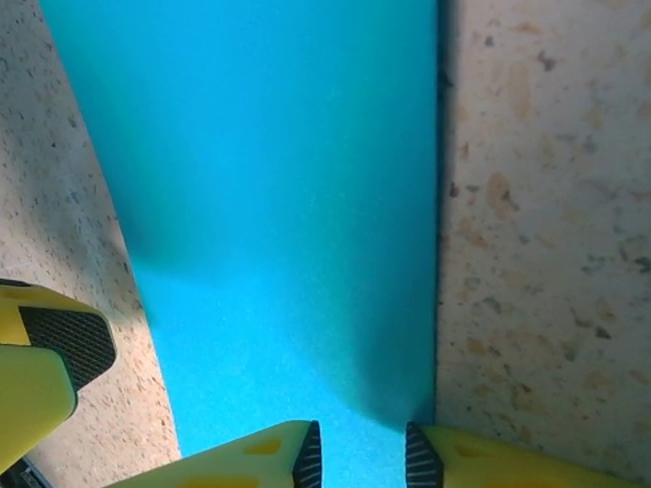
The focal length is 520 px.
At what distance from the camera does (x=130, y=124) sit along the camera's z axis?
12.2cm

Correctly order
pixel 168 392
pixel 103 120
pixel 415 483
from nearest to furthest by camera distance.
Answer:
pixel 415 483 < pixel 103 120 < pixel 168 392

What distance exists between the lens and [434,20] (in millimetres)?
62

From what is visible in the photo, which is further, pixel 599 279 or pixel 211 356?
pixel 211 356

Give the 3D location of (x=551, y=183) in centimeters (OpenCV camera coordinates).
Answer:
(2.6, -0.7, 5.9)

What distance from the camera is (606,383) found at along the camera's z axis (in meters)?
0.06

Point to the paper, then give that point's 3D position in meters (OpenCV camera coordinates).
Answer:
(279, 154), at (-0.008, -0.015, 0.089)

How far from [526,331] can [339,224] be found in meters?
0.03

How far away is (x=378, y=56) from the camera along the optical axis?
6.9cm

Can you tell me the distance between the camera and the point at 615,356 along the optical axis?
6.0 centimetres

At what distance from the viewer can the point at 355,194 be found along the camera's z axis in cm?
8.0

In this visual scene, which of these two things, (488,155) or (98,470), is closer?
(488,155)

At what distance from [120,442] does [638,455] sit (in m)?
0.22

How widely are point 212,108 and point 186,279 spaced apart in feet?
0.16

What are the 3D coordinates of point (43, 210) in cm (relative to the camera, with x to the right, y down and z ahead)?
(-9.9, -1.2, 18.9)

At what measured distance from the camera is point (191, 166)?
110 millimetres

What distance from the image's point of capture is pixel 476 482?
6.5cm

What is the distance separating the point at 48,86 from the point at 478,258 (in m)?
0.13
